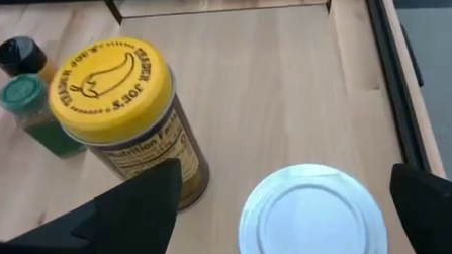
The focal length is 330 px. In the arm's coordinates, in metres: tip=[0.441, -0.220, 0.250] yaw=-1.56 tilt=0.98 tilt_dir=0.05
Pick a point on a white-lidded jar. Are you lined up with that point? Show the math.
White-lidded jar: pixel (311, 230)
Going straight down, the gripper lands at: (289, 175)
Error right in the picture ≈ 0.006 m
Error up in the picture ≈ -0.019 m
Picture right, in the arm's axes = (cos(yaw), sin(yaw)) = (cos(-1.56), sin(-1.56)) = (0.011, -1.000)
Picture up, in the arm's axes = (-sin(yaw), cos(yaw)) = (1.000, 0.011)
Move = error right · picture right + error up · picture up = 0.006 · (0.011, -1.000) + (-0.019) · (1.000, 0.011) = (-0.019, -0.006) m
Goal = tip + move = (0.441, -0.220) + (-0.019, -0.006) = (0.422, -0.226) m
Length of the move = √((-0.019)² + (-0.006)²) = 0.01992 m
Lined up (within 0.02 m)? 0.01992 < 0.02, so yes
